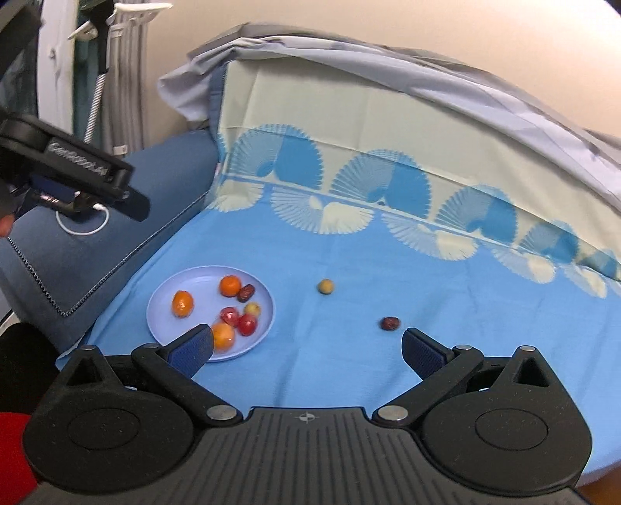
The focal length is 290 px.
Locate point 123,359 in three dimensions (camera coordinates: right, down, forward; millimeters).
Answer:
(-64, 34, 81)

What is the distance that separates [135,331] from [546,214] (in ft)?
3.470

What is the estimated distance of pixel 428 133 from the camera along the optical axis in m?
0.665

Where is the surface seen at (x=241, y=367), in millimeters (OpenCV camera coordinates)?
(-90, 143, 364)

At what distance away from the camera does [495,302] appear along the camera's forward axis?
526 millimetres

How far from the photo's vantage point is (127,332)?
1.202 feet

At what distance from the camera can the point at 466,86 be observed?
1.879 feet

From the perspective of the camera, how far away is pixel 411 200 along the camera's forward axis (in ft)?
2.444

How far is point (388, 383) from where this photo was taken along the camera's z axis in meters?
0.366

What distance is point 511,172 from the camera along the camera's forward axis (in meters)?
0.647

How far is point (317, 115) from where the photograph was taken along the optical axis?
2.280 feet

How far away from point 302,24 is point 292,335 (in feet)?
2.937

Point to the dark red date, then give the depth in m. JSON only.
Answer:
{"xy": [389, 323], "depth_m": 0.447}

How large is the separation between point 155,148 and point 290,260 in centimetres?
45.0

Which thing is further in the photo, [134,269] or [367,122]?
[367,122]

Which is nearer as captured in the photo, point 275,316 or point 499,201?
point 275,316

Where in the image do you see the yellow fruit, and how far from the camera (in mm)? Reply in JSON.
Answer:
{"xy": [325, 286], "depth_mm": 511}

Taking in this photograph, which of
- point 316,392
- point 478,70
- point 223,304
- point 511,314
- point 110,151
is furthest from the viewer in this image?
point 110,151

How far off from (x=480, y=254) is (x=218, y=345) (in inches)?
26.08
